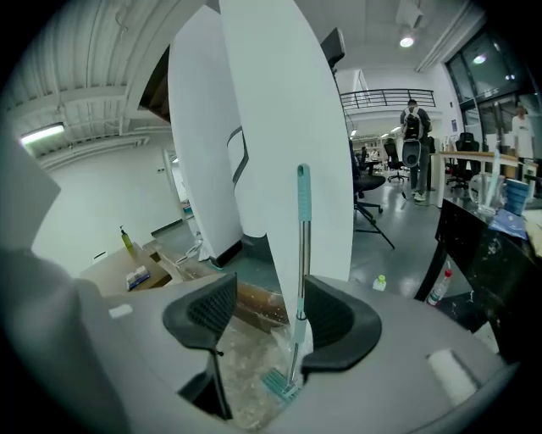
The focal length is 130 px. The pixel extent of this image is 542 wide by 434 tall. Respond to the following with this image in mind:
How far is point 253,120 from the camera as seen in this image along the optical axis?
0.792 ft

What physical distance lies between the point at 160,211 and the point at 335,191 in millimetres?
3810

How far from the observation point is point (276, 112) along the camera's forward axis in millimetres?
214

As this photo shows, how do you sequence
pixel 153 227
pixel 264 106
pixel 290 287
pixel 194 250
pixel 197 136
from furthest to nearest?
1. pixel 153 227
2. pixel 194 250
3. pixel 197 136
4. pixel 290 287
5. pixel 264 106

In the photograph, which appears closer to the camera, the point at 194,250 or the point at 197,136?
the point at 197,136

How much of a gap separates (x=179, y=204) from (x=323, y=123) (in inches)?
154.84

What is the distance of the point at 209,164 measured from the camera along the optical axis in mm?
973

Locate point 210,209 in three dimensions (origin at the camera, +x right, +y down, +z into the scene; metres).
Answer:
(-0.504, -0.012, 1.003)

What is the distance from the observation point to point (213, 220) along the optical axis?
3.407 ft

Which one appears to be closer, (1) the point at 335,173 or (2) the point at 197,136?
(1) the point at 335,173

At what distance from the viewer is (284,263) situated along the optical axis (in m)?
0.35

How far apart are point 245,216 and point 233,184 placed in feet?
1.30

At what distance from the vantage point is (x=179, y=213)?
3116 mm

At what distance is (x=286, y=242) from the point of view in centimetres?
32.2

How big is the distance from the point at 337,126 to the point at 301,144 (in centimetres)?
7.1

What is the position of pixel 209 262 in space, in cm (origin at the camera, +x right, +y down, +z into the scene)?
(-61.6, 51.1, 115.8)

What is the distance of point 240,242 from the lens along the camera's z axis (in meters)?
1.29

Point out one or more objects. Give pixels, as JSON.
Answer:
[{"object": "handle", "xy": [302, 247]}]
